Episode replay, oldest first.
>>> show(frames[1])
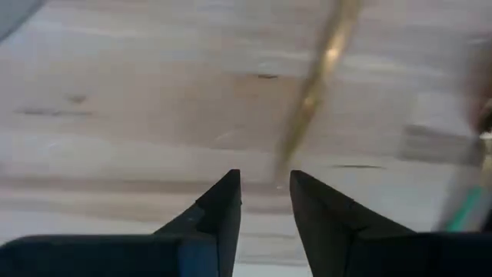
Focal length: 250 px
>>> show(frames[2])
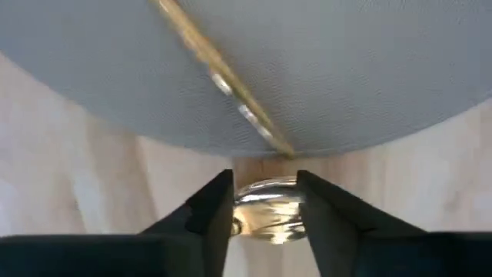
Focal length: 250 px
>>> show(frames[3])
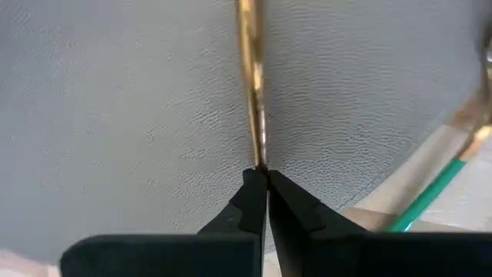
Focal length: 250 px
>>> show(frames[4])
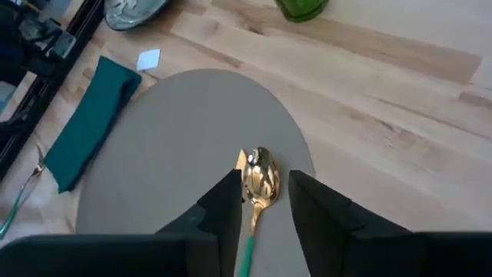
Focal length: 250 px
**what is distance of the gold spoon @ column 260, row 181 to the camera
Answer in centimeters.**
25.5 cm

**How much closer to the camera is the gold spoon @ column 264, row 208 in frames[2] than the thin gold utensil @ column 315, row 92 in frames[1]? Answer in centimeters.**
2.3 cm

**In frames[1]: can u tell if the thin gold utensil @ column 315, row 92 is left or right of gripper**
Right

